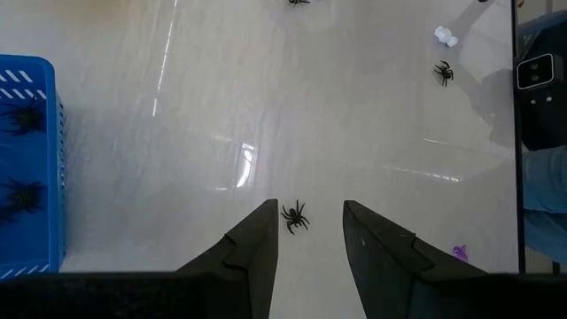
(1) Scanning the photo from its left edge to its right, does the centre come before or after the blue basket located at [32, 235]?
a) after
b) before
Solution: a
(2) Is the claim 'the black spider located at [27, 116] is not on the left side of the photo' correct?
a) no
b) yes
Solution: a
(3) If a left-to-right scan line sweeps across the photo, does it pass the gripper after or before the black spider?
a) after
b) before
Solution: a
